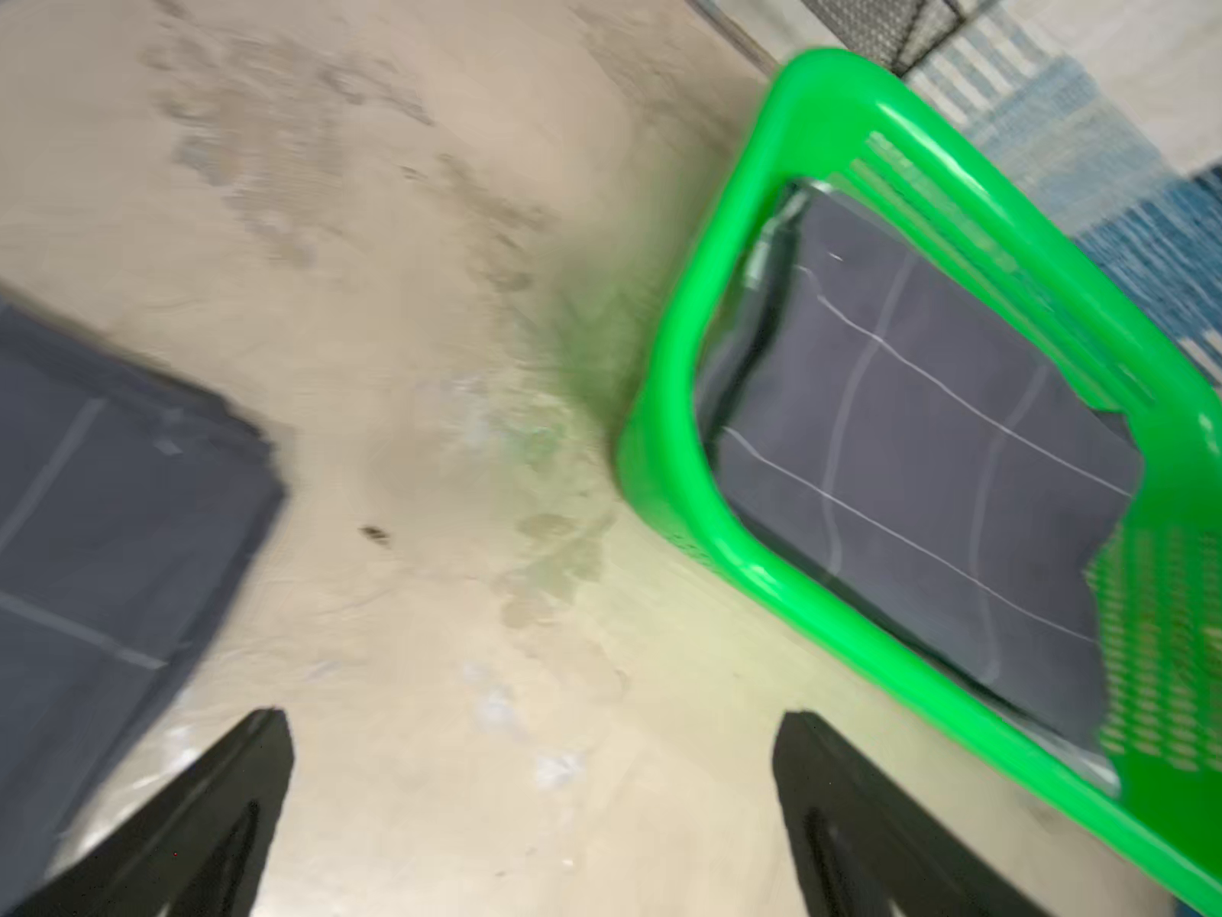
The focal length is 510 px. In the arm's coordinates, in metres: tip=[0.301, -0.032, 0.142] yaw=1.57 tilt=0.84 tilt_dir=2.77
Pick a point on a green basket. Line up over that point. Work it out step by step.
Green basket: pixel (819, 122)
Spot straight below the gripper: (425, 670)
Offset right in the image ≈ 0.166 m
Offset up in the image ≈ 0.238 m
Image right, in the arm's axes = (cos(yaw), sin(yaw)) = (cos(1.57), sin(1.57)) = (0.001, 1.000)
Image up, in the arm's axes = (-sin(yaw), cos(yaw)) = (-1.000, 0.001)
Move = offset right * image right + offset up * image up = 0.166 * (0.001, 1.000) + 0.238 * (-1.000, 0.001) = (-0.238, 0.166) m
Target = tip + move = (0.301, -0.032) + (-0.238, 0.166) = (0.063, 0.134) m
Length of the move = sqrt((-0.238)^2 + 0.166^2) = 0.290 m
Lined up to begin with (within 0.02 m)? 0.290 >= 0.02, so no
